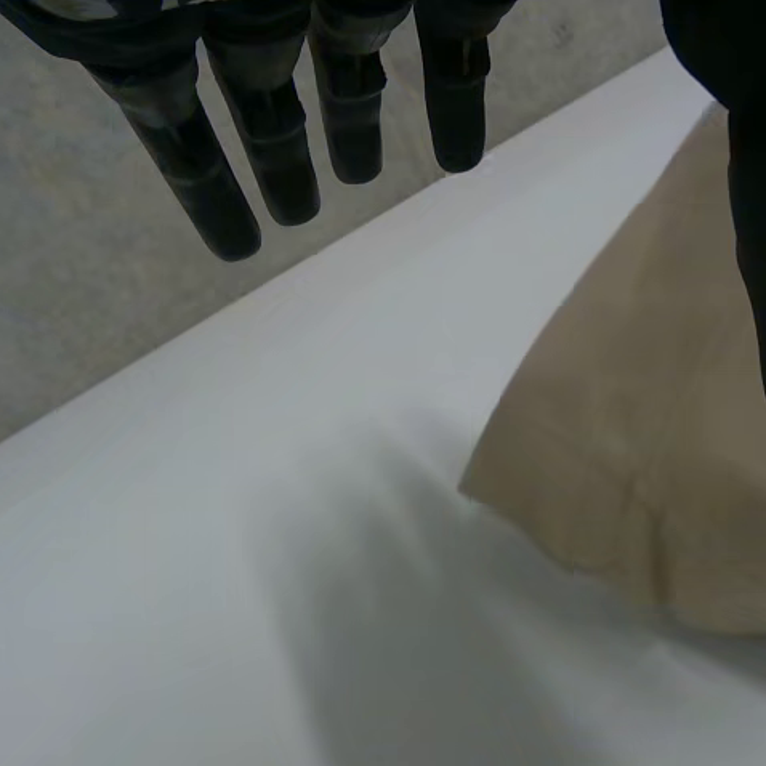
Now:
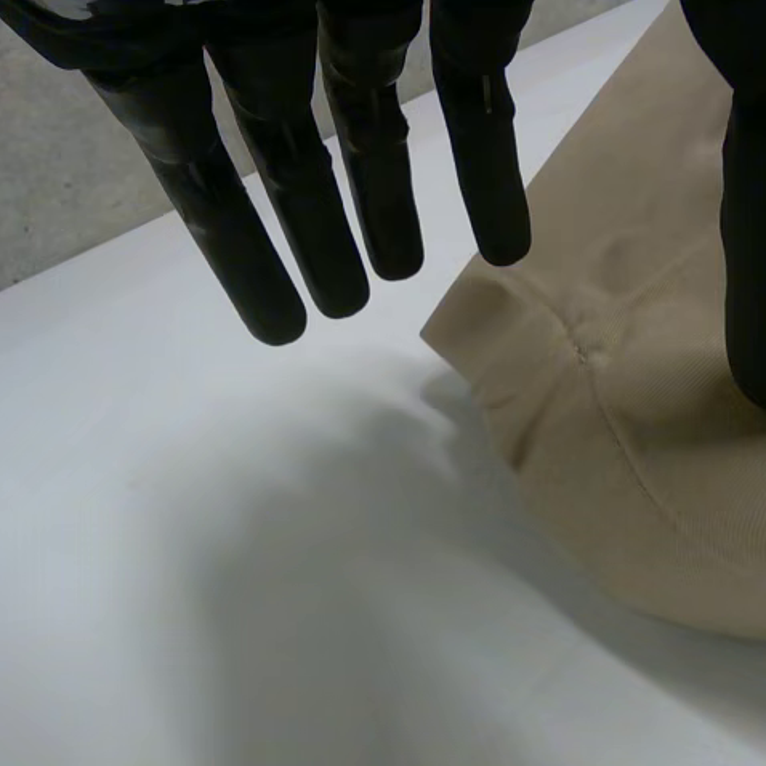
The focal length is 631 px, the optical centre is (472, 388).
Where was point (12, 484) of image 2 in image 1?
[287, 458]
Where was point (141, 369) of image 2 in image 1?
[366, 369]
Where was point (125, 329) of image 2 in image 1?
[345, 335]
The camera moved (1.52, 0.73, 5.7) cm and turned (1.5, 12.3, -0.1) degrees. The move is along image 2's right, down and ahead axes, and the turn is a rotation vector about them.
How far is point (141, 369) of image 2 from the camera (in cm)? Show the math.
In image 1: (366, 369)
Lens distortion: small
With the camera's turn undone = (366, 369) rotated by (-1.5, -12.3, 0.1) degrees = (219, 385)
Parallax in x = 219 - 141 = 78 px
Pixels from centre = 219 - 472 = -253 px
Depth = (focal length × move right - pixels from centre × move ahead) / parallax = (631 × 1.52 - (-253) × 5.7) / 78 = (959.12 - (-1442.1)) / 78 = 2401.22 / 78 = 30.8 cm
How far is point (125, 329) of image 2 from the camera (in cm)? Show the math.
In image 1: (345, 335)
Lens distortion: small
With the camera's turn undone = (345, 335) rotated by (-1.5, -12.3, 0.1) degrees = (196, 348)
Parallax in x = 196 - 125 = 71 px
Pixels from centre = 196 - 472 = -276 px
Depth = (focal length × move right - pixels from centre × move ahead) / parallax = (631 × 1.52 - (-276) × 5.7) / 71 = (959.12 - (-1573.2)) / 71 = 2532.32 / 71 = 35.7 cm
